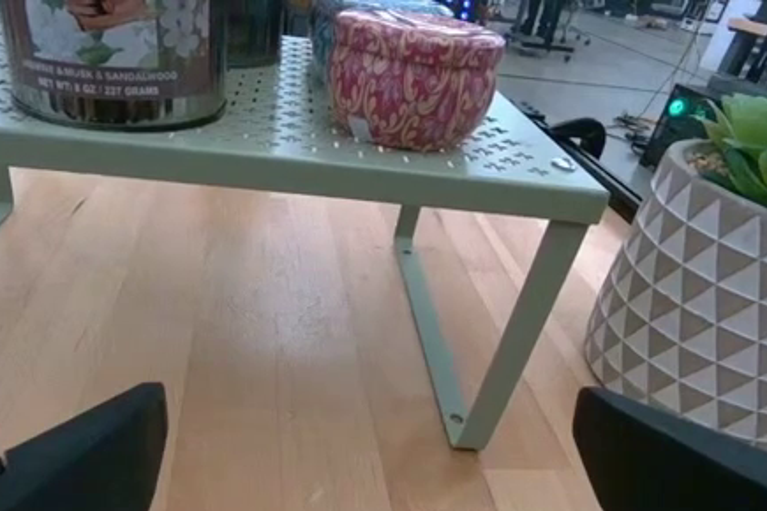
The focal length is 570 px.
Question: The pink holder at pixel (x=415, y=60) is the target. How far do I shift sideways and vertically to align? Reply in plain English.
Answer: You point straight at the pink holder after moving 1.8 cm to the right and 6.9 cm up.

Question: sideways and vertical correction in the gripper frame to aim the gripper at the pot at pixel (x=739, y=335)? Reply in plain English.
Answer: Aligning the claw with the pot at pixel (x=739, y=335) in the gripper's own frame takes 17.6 cm to the right and 4.1 cm down.

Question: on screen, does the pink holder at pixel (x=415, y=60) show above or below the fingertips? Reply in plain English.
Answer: The pink holder at pixel (x=415, y=60) appears above the fingertips in the frame.

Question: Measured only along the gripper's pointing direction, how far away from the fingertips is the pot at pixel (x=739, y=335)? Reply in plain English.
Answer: To be level with the pot at pixel (x=739, y=335), the gripper must still advance 14.2 cm.

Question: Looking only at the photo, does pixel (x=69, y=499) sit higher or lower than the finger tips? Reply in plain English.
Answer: In the photo, pixel (x=69, y=499) appears lower than the finger tips.

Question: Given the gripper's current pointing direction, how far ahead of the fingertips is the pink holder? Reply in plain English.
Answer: The approach-axis offset between the TCP and the pink holder is 10.6 cm.

